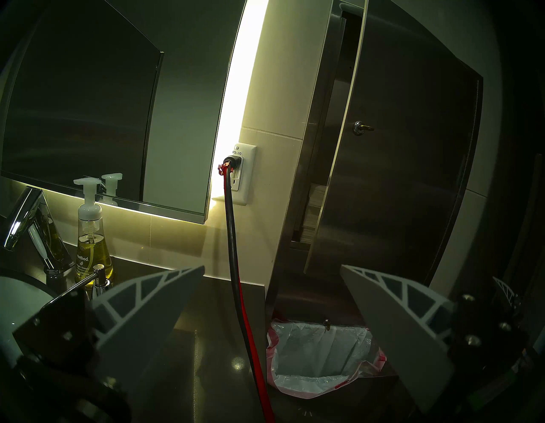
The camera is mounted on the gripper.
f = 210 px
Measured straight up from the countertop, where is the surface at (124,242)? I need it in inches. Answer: 1.8 inches
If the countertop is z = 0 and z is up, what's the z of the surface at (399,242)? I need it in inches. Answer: 6.6 inches
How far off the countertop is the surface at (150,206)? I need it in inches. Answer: 6.7 inches
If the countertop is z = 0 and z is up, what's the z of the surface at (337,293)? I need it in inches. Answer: 0.0 inches
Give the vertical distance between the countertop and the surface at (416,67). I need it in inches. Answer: 21.8 inches
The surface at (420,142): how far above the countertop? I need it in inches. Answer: 15.7 inches
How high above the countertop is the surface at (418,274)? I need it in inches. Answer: 3.6 inches
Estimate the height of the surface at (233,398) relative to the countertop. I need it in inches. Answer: 0.0 inches
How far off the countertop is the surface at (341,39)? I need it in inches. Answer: 21.6 inches
